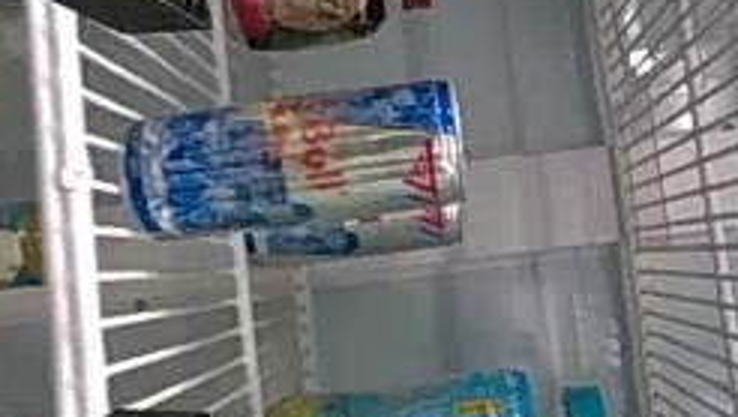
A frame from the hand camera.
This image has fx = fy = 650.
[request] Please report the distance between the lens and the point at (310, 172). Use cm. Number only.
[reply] 25.7
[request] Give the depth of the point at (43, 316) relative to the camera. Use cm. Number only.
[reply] 59.2
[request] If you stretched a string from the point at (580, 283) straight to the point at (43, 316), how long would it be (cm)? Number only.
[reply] 46.2
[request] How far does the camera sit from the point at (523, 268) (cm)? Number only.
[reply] 55.4
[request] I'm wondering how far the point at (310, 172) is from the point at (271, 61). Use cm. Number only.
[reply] 34.1
